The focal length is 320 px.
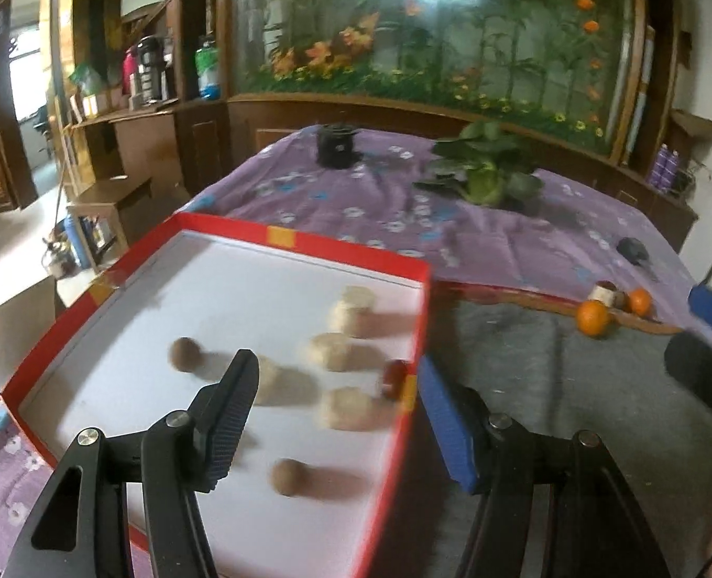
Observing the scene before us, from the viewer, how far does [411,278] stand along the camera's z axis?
0.28 m

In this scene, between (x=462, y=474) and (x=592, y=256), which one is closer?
(x=462, y=474)

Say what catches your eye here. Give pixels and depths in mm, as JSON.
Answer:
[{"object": "leafy green plant", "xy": [485, 175], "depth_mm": 387}, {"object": "purple floral cloth", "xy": [499, 237], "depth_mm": 358}]

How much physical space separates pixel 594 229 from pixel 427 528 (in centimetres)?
52.2

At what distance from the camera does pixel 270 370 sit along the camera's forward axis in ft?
0.60

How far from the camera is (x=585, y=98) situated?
988mm

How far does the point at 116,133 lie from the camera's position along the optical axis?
1.12 m

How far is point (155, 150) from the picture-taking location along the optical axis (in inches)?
46.61

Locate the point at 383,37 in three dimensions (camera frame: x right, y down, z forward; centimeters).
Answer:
(12.5, -99.3, 99.1)

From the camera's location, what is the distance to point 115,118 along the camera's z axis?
1058mm

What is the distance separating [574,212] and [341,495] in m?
0.57

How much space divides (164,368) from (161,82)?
1.68 meters

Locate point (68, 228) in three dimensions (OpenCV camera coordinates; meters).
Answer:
(-1.454, -0.303, 1.134)

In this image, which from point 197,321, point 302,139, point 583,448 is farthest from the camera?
point 302,139

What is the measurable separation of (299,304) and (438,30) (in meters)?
1.31

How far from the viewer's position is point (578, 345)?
0.24 m

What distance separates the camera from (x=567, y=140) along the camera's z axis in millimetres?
1096

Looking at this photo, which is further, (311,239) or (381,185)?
(381,185)
